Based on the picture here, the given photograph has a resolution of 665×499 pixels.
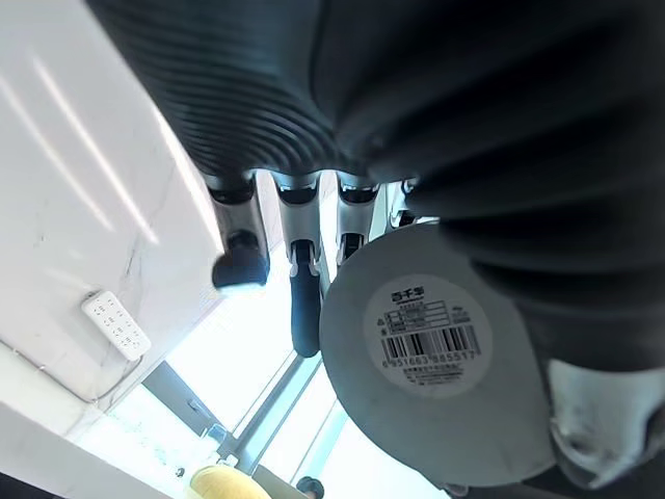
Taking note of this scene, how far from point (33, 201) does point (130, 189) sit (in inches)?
5.97

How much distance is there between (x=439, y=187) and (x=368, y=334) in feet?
0.209

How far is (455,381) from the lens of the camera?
97mm

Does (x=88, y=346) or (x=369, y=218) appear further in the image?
(x=88, y=346)

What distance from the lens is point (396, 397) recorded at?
10.7 centimetres

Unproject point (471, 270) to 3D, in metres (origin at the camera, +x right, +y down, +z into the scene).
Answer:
(0.037, 0.004, 0.089)

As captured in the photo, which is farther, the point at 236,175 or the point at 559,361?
the point at 236,175

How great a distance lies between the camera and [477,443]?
9.6cm

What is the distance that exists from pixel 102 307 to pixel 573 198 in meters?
0.818

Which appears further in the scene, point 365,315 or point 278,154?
point 365,315

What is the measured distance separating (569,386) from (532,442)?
0.085 ft

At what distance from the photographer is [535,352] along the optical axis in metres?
0.081

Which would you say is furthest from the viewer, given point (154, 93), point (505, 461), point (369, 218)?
point (369, 218)

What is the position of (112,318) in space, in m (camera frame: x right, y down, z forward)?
(-0.487, 0.133, 0.678)

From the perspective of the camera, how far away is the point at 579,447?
7.6 cm

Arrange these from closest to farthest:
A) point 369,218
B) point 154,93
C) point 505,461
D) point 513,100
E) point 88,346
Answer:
point 513,100, point 154,93, point 505,461, point 369,218, point 88,346

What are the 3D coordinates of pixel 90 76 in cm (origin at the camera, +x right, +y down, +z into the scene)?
(-42.3, -30.5, 53.6)

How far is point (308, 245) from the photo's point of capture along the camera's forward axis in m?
0.150

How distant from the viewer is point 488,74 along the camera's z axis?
0.042 m

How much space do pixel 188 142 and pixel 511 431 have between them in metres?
0.120

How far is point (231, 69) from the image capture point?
5.5 cm

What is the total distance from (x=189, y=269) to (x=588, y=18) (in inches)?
34.65

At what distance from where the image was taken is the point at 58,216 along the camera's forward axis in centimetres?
57.0
